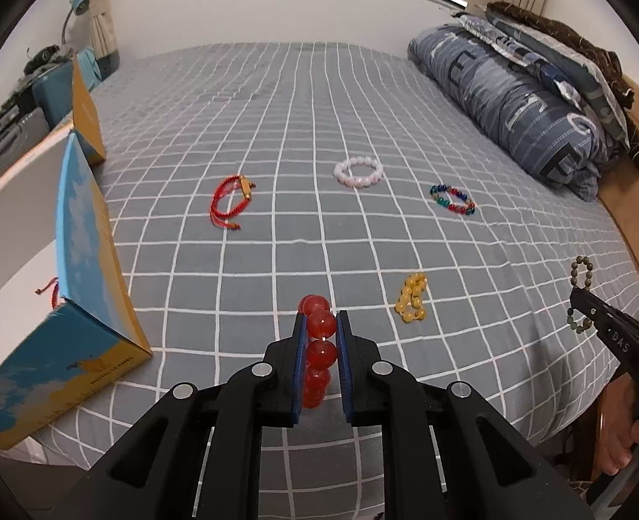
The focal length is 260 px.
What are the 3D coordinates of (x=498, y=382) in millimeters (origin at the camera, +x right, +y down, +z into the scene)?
(171, 116, 180)

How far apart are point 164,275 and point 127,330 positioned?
77 millimetres

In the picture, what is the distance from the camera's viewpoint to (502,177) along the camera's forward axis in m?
0.405

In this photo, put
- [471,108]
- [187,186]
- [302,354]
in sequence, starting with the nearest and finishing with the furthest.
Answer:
[302,354] → [187,186] → [471,108]

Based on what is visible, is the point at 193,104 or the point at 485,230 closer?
the point at 485,230

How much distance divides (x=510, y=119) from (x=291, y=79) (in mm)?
627

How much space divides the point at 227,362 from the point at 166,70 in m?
1.045

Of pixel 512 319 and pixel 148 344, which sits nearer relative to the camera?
pixel 148 344

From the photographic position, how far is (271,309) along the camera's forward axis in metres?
0.209

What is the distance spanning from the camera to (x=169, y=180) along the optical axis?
0.955 feet

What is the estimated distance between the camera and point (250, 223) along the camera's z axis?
10.12 inches

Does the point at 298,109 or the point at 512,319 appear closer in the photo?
the point at 512,319

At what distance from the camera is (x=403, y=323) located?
0.214 m

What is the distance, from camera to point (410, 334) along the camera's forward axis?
0.684 feet

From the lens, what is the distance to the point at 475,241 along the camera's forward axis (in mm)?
289

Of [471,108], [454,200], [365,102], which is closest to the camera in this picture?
[454,200]

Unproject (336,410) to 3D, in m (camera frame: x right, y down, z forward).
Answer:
(0.012, 0.108, 0.161)

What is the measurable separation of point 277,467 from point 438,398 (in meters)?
0.135

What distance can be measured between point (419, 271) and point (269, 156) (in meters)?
0.255

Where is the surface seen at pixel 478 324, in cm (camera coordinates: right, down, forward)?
(16.2, 6.5, 22.0)

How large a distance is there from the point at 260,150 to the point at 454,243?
0.298 metres

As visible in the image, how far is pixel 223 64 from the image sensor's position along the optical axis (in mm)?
669

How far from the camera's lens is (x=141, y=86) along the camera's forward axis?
57.3cm
